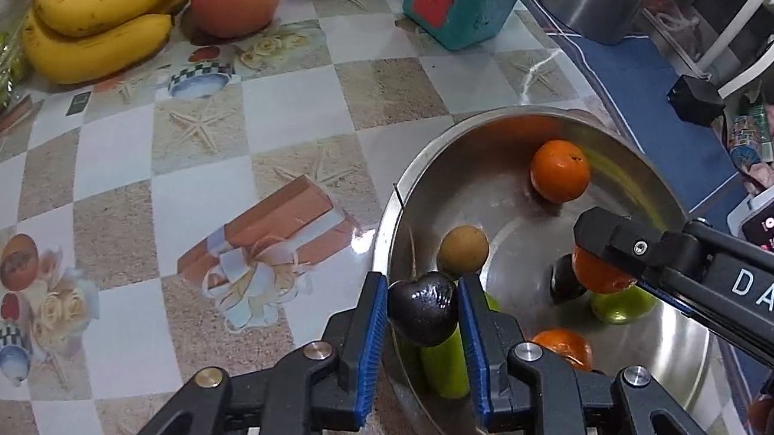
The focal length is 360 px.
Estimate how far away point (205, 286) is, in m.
0.16
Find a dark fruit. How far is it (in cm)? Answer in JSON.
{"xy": [564, 282], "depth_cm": 19.1}
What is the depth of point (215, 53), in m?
0.23
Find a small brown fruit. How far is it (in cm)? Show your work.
Pixel: (462, 250)
Endpoints: (441, 240), (485, 261)
Span in pixels = sqrt((485 - 441)**2 + (261 - 240)**2) = 49 px
Real span ~ 2.6 cm
Depth = focal length * real span / span in pixels = 360 * 2.6 / 49 = 19.1 cm
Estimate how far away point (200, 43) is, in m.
0.23
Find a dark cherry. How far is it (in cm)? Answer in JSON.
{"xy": [424, 315], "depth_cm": 11.6}
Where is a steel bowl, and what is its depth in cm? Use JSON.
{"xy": [406, 185], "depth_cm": 17.9}
